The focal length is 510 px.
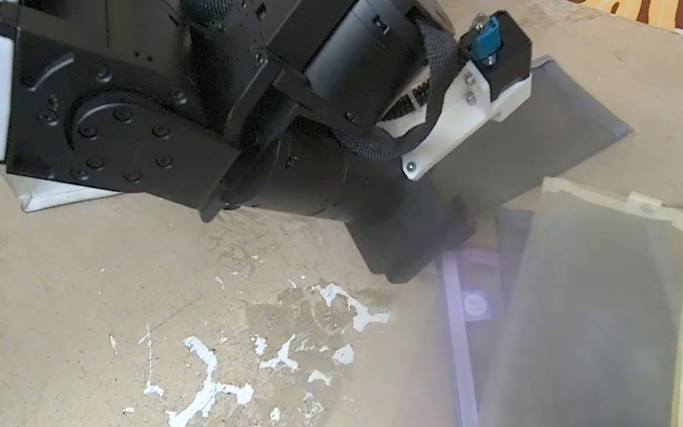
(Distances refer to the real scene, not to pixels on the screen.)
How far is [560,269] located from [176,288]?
0.944 ft

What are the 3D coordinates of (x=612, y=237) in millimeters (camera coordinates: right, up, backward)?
(185, -16, -335)

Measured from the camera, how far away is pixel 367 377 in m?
0.336

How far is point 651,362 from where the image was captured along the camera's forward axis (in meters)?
0.282

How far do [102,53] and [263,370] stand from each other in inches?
9.20

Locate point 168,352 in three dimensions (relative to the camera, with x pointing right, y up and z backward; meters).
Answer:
(-0.127, -0.097, -0.374)

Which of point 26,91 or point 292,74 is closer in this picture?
point 26,91

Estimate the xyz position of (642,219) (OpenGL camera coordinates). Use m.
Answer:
(0.208, -0.004, -0.339)

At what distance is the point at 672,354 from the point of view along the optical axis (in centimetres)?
28.5

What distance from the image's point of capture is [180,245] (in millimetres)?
431

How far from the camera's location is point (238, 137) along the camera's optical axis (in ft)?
0.699

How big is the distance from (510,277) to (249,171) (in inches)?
7.52

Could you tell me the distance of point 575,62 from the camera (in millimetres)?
485

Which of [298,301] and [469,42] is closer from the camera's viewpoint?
[469,42]

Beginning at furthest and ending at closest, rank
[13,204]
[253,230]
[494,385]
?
[13,204]
[253,230]
[494,385]

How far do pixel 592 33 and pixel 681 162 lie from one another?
0.543ft

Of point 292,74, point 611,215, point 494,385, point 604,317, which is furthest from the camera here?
point 611,215

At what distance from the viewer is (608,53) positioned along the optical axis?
1.588ft

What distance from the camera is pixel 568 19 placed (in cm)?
52.2

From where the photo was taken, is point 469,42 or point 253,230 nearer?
point 469,42

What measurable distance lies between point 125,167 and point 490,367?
0.224 meters

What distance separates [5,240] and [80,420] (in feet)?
0.639

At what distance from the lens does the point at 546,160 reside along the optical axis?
0.417 meters
